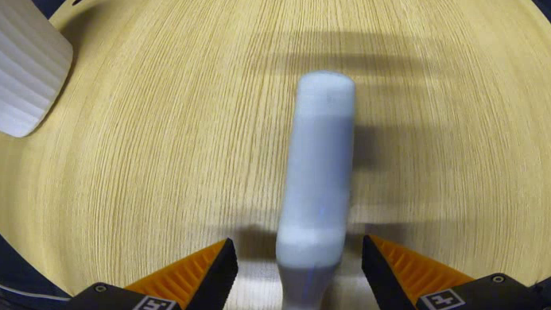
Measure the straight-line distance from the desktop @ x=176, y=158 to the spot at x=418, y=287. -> Approx. 18.5 cm.
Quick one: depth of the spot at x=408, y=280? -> Approx. 9.2 cm.
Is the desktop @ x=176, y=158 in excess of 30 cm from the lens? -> No.
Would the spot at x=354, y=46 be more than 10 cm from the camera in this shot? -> Yes.
